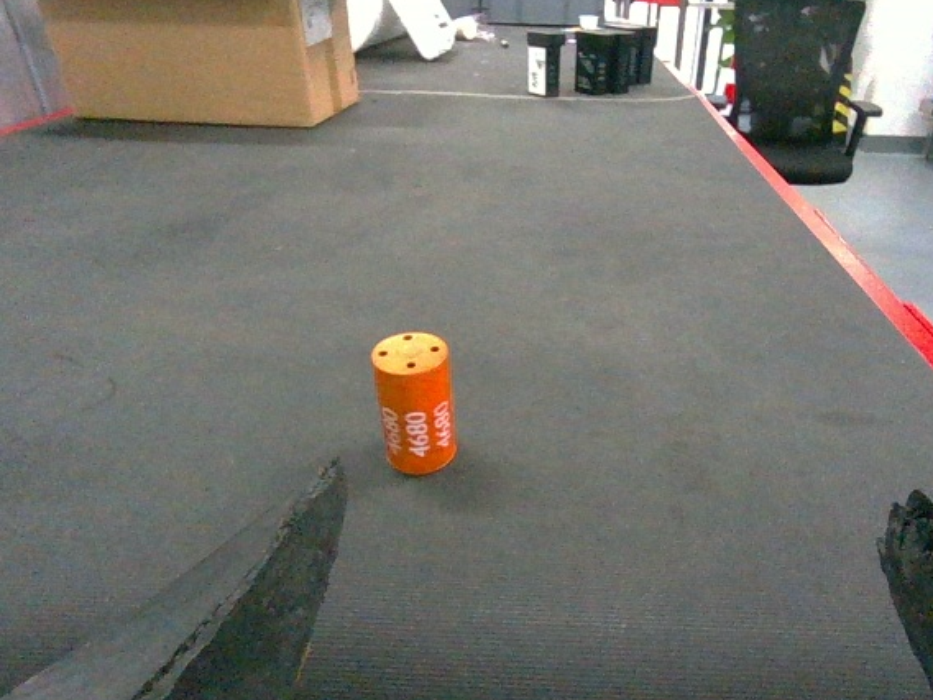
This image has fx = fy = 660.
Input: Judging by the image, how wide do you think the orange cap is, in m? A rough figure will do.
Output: 0.04 m
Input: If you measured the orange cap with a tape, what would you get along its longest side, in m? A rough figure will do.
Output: 0.09 m
